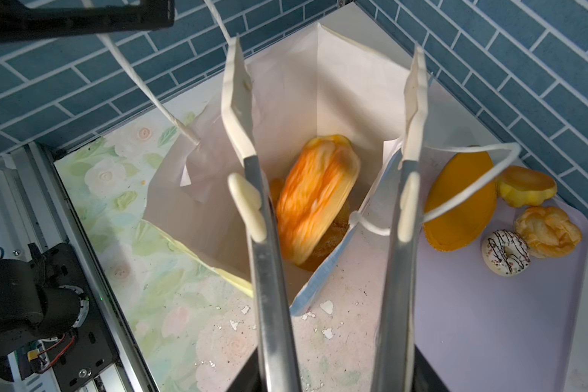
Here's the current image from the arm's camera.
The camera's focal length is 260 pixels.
A puck slides from the doughnut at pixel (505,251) horizontally toward the left border of the image. Will it go over the image's central vertical line? yes
Moving the doughnut the greatest distance sideways to touch a side border, which border, left or right, would it touch? left
